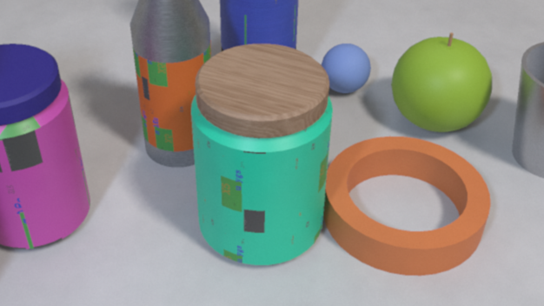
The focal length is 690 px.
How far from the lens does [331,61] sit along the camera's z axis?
540 mm

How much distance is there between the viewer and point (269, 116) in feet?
1.145

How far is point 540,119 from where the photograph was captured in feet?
1.504

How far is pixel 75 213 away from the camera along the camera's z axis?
1.403ft

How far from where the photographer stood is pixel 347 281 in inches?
16.37

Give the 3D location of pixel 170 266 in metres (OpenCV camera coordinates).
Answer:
(-0.062, 0.069, 0.421)

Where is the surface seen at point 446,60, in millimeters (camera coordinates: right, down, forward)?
(122, -65, 485)

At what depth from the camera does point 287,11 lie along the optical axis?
1.652ft

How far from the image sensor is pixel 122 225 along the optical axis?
446 mm

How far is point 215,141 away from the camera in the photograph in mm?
364

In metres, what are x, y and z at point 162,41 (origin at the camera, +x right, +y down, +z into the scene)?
(-0.068, -0.069, 0.423)

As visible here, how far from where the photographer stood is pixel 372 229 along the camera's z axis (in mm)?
415
